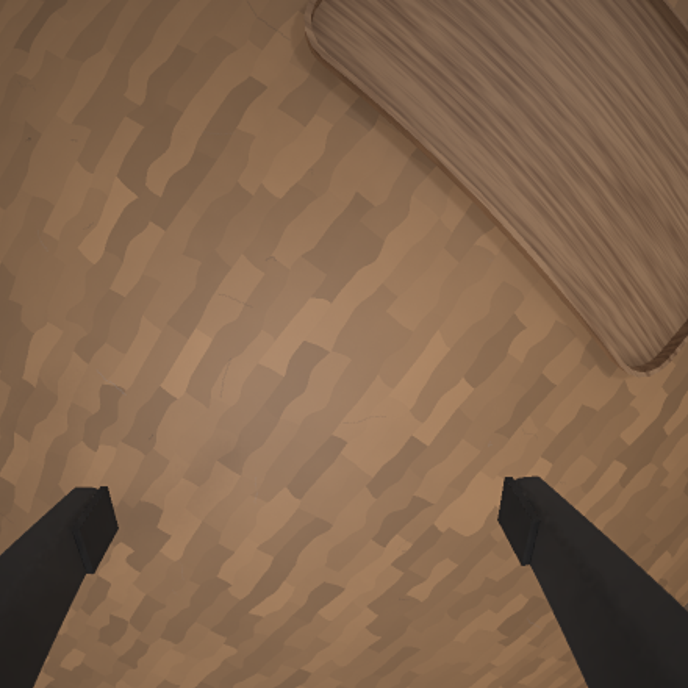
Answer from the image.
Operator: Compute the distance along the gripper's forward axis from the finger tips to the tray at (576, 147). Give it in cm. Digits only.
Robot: 18.0
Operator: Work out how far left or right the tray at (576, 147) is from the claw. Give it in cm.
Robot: right by 15.4
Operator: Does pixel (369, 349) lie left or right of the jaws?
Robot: right
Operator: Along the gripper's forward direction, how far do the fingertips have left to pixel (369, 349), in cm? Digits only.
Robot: 18.4
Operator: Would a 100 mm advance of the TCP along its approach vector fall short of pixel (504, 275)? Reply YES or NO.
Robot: YES
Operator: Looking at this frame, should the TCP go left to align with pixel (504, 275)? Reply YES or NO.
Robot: NO
